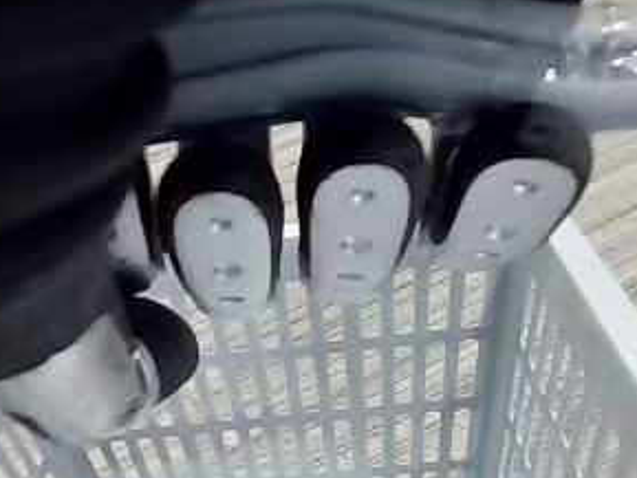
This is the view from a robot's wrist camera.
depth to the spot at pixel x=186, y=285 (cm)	9.3
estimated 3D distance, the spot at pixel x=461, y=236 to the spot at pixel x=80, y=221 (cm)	5.3
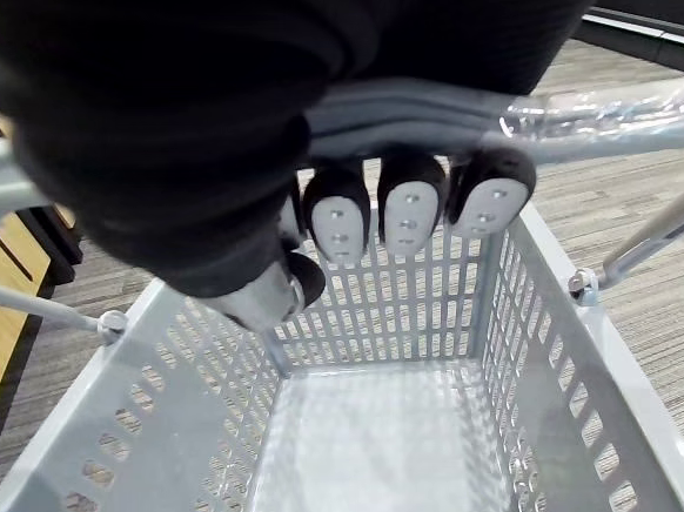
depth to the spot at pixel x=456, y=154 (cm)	8.1
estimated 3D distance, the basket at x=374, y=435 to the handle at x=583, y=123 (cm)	31.9
